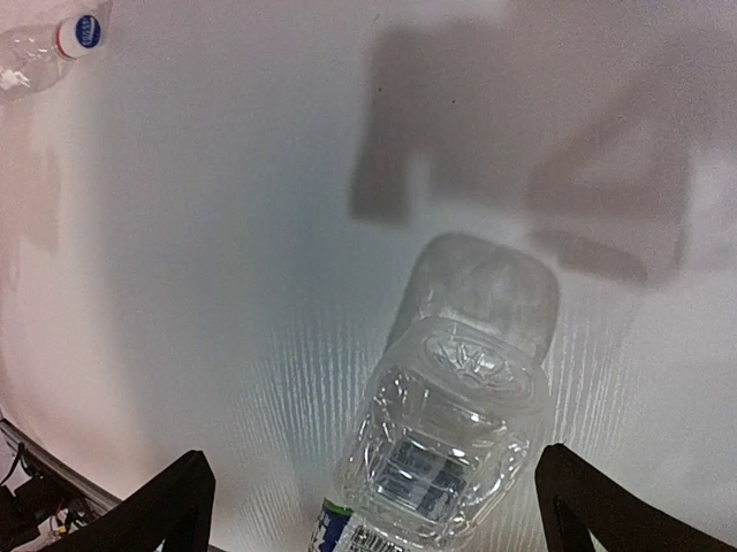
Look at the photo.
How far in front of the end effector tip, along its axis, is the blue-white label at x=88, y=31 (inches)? 6.7 inches
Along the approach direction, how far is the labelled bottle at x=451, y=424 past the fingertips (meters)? 0.073 meters
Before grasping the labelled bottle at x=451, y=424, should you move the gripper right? Yes
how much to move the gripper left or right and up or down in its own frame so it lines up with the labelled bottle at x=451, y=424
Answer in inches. 1.6 inches to the right; 2.3 inches down
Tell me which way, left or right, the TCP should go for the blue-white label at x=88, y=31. Left
